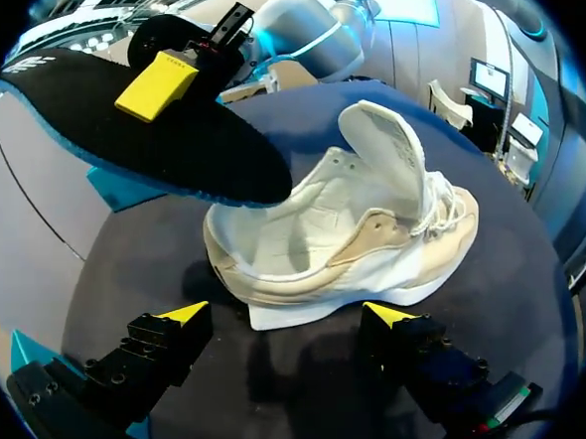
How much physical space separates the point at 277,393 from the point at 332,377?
52 millimetres

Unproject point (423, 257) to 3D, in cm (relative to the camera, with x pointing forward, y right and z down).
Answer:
(15.3, 11.2, 3.2)

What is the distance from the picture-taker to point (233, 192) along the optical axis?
8.1cm

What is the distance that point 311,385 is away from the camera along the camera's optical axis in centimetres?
14.3

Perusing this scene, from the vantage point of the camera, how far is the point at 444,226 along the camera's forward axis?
0.15m

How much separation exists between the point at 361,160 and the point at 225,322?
20.6cm

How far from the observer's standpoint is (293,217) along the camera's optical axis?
0.19 metres

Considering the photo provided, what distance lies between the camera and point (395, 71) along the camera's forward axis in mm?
1530

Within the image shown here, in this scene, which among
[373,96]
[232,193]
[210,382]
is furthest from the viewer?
[373,96]

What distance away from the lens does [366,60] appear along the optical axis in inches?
60.16

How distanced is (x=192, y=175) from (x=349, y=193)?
0.14 m

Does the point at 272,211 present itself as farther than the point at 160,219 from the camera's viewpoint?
No

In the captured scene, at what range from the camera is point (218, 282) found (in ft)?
0.77

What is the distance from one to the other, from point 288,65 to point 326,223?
225.7 cm

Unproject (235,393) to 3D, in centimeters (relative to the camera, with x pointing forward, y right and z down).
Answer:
(14.3, -5.3, 16.5)

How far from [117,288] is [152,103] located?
0.34m

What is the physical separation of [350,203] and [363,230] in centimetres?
7.7

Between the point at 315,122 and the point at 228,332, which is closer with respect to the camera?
the point at 228,332

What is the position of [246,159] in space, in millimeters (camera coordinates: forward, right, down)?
(93, -21, -28)

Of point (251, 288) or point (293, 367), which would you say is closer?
point (251, 288)

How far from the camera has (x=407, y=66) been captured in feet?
4.73

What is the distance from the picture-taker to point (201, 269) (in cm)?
25.1

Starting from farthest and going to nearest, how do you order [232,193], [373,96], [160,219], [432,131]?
[373,96]
[432,131]
[160,219]
[232,193]
